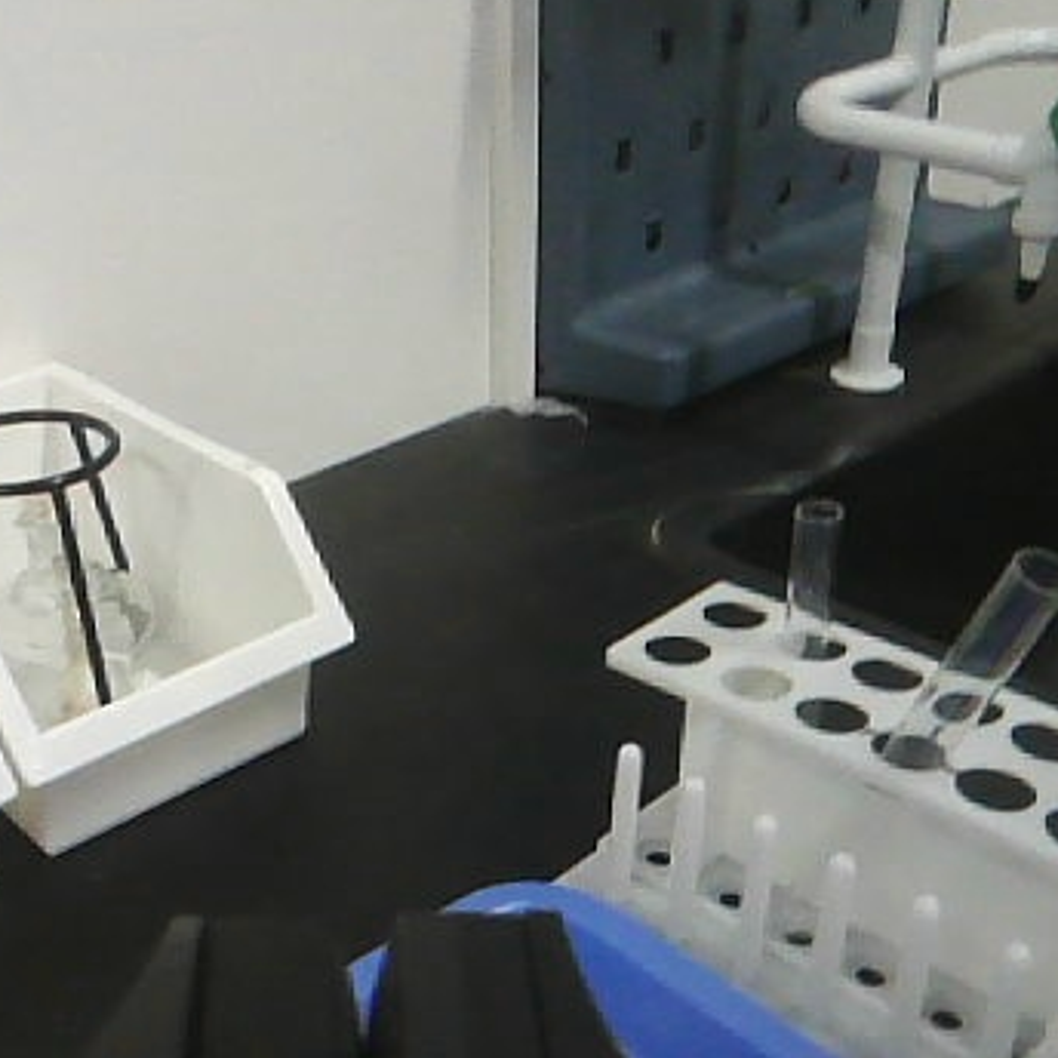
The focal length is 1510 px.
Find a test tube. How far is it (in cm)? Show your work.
Position in the image: (1034, 579)
Endpoints: (905, 768), (1056, 554)
Size in the image = √((1056 − 905)² + (768 − 554)²) = 262 px
True size ≈ 7.9 cm
Distance from the camera = focal length × true size / size in the image = 1510 × 7.9 / 262 = 45.5 cm
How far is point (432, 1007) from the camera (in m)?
0.11
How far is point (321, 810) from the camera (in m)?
0.62
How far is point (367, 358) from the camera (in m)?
0.89
